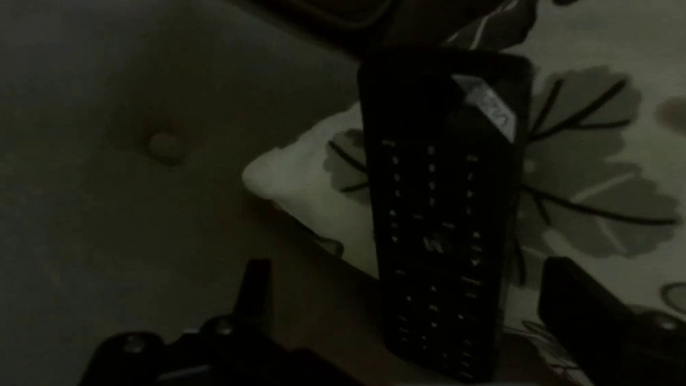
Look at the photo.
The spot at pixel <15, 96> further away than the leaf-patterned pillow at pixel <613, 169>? Yes.
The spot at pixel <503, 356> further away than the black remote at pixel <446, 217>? Yes.
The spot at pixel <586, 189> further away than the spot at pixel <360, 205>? No.
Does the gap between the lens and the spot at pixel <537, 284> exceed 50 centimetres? No.
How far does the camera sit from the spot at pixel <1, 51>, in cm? 24.6 centimetres.
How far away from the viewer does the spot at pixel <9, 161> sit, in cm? 22.4 centimetres.
